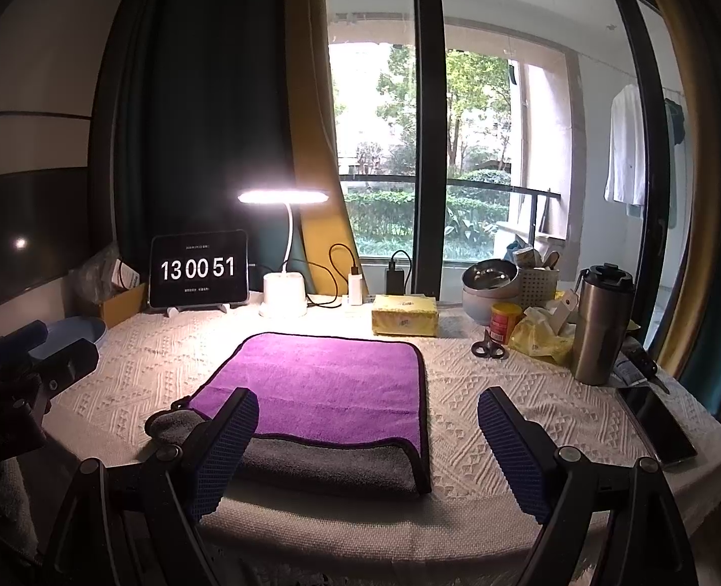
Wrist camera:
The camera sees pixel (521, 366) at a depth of 432 mm.
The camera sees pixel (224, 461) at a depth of 78 mm.
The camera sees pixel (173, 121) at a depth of 594 mm.
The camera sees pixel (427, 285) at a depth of 809 mm.
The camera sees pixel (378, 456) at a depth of 262 mm.
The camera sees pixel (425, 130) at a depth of 693 mm.
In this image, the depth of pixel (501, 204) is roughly 2403 mm.
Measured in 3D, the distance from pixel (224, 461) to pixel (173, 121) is 831 mm.
